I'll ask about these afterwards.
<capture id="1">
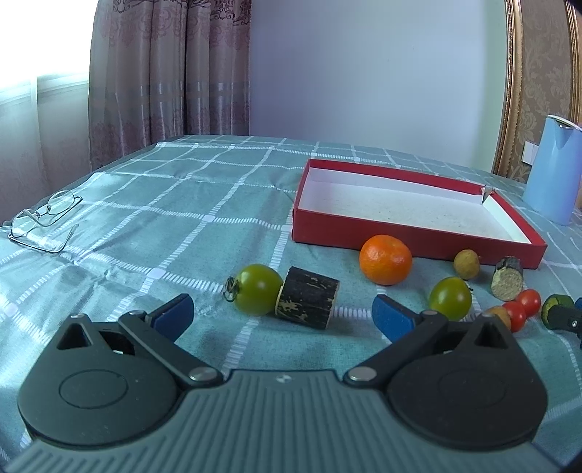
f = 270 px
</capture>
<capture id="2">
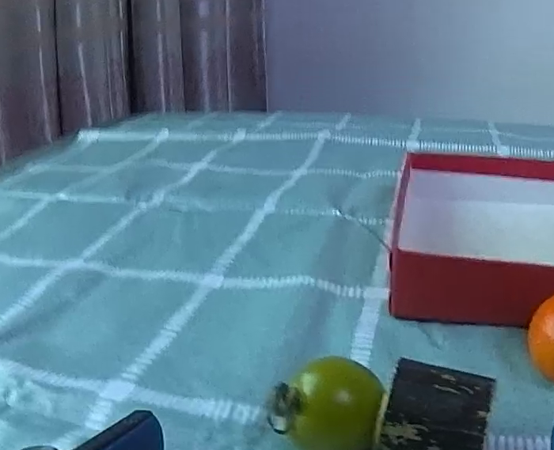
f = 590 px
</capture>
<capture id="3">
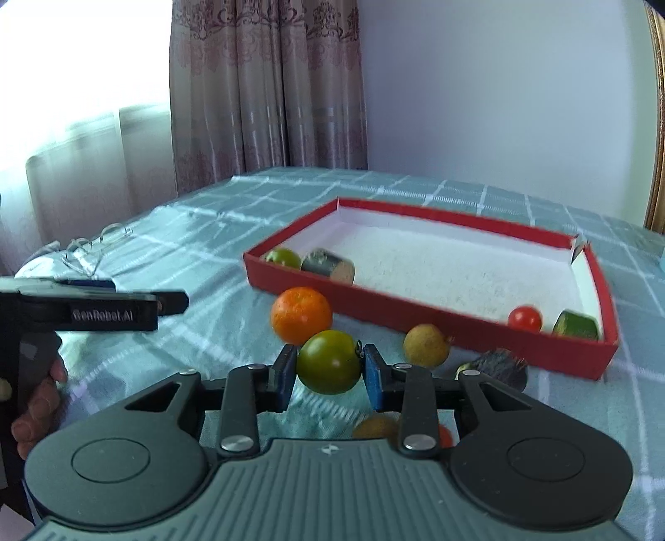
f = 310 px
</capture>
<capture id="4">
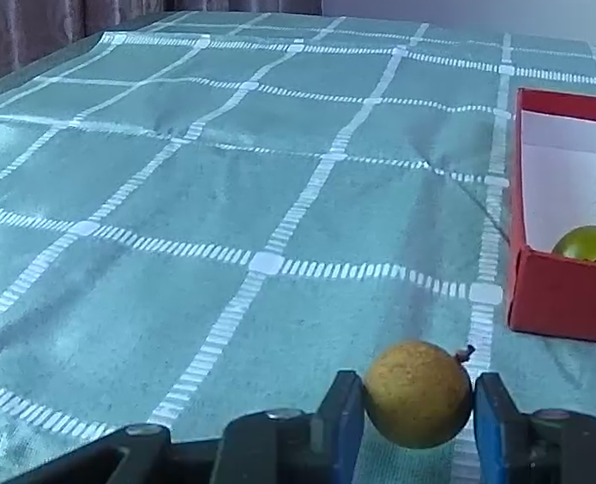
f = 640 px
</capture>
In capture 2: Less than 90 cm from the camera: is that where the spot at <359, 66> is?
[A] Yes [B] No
B
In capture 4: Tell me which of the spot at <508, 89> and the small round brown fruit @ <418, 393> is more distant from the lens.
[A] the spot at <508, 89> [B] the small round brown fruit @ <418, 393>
A
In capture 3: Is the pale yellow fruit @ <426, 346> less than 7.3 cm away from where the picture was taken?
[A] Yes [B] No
B
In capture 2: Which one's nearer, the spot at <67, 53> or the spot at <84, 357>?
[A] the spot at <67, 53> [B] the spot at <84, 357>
B
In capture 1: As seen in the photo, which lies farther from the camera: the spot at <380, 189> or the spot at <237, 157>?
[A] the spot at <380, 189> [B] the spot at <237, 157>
B
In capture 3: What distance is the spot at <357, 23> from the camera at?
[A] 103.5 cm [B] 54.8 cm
A
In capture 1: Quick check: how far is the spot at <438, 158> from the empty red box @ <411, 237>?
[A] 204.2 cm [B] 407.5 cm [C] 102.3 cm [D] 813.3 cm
C
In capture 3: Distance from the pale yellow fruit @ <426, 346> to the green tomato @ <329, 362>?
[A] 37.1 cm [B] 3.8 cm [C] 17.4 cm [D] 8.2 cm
D
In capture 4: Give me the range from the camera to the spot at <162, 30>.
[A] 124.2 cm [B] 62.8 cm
B
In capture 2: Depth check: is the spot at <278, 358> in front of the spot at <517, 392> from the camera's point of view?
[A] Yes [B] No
B
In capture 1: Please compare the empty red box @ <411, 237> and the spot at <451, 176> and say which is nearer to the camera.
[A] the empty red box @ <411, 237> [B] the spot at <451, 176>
A
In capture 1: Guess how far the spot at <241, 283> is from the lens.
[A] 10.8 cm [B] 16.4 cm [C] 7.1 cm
B
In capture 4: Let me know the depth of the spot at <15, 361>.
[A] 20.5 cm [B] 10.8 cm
A
